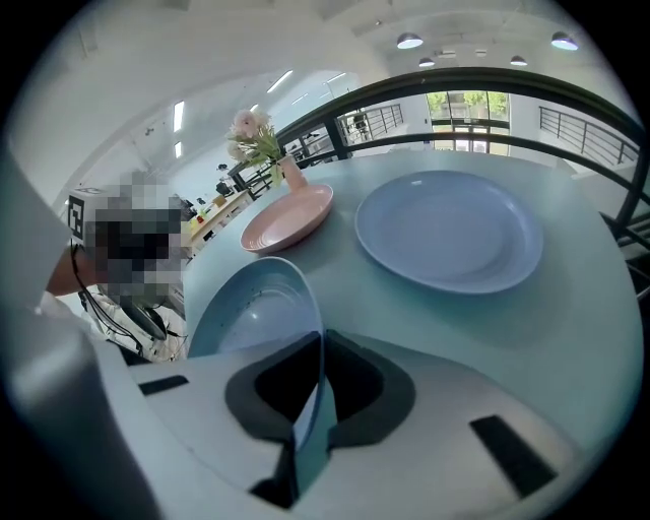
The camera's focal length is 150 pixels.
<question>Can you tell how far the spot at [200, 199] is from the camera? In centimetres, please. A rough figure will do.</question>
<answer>474 centimetres</answer>
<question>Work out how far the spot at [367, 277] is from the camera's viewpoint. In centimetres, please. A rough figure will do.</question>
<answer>19 centimetres</answer>
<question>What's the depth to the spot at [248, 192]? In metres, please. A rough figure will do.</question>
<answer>1.41 metres</answer>
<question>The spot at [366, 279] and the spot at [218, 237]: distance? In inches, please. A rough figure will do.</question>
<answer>26 inches</answer>
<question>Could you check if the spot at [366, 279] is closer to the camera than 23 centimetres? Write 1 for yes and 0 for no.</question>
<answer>1</answer>
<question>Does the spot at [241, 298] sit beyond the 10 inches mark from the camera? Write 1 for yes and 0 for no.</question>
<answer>0</answer>
